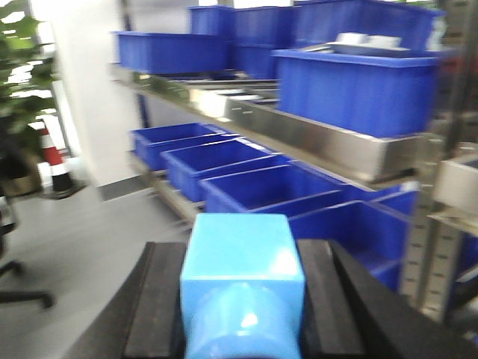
For my lab report, what is the width of the blue bin at pixel (148,52)? -> It measures about 0.175 metres.
what length is the blue bin at pixel (148,52) -> close to 0.556 metres
